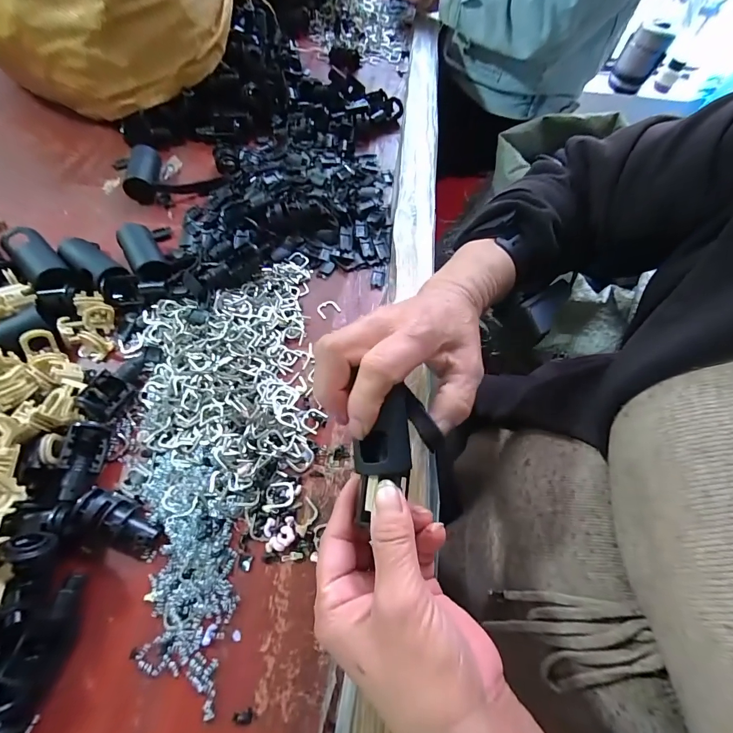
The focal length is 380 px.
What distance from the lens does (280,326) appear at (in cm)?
33.7

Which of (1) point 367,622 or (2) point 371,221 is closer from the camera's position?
(1) point 367,622

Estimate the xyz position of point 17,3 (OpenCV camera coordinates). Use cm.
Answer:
(-34.7, -36.1, 37.6)

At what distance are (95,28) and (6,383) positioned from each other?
38.0cm

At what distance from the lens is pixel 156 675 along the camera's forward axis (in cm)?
21.5

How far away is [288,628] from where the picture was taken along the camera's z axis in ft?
0.755

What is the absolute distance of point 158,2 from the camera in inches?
15.64

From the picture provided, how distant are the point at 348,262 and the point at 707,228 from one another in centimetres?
27.4

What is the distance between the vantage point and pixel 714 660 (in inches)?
5.13

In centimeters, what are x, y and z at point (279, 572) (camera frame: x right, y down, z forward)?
(-5.6, 13.4, 24.6)

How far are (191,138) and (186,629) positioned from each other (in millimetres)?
530

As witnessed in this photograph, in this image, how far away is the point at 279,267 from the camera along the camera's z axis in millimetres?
364

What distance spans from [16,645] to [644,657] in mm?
326

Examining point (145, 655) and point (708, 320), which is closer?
point (708, 320)

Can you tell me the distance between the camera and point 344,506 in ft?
0.652

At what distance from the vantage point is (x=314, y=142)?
18.66 inches

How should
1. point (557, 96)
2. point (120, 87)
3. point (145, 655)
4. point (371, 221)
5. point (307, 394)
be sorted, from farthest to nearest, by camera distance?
point (557, 96), point (120, 87), point (371, 221), point (307, 394), point (145, 655)

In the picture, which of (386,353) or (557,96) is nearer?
(386,353)

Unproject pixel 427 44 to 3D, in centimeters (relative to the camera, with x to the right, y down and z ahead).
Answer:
(10.0, -52.9, 62.2)

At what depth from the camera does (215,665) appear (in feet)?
0.718

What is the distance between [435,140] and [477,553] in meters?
0.476

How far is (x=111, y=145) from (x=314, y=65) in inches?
13.32

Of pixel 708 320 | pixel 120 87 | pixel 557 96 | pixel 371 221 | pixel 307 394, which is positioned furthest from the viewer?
pixel 557 96
